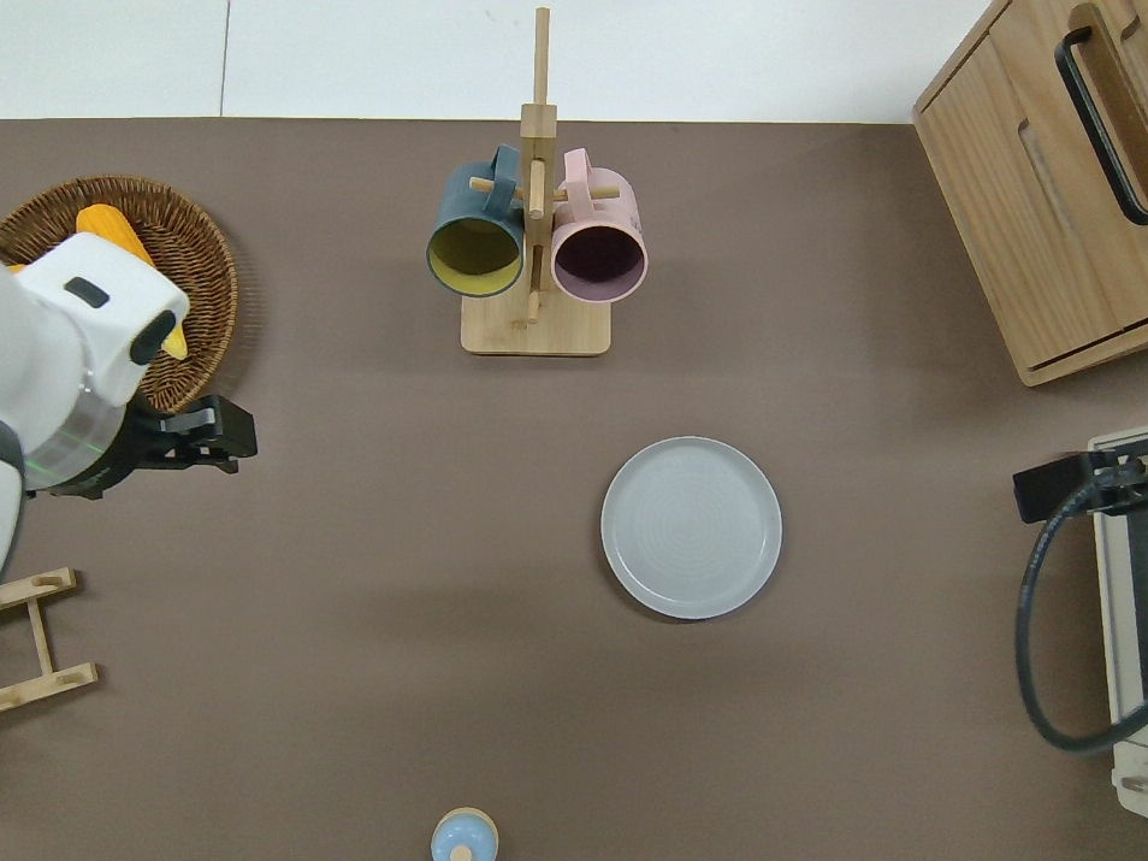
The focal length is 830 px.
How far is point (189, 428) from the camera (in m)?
0.492
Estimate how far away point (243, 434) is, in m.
0.539
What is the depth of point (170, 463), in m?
0.507
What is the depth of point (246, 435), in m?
0.539
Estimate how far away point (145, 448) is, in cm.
46.5
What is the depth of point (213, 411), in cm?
49.3
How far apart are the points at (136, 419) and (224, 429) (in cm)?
5.4
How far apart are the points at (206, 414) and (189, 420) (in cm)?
1.1
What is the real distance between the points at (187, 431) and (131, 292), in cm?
11.2
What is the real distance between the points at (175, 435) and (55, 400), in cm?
13.1
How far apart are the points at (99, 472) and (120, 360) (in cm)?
7.6
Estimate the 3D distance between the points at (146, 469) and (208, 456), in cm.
4.1
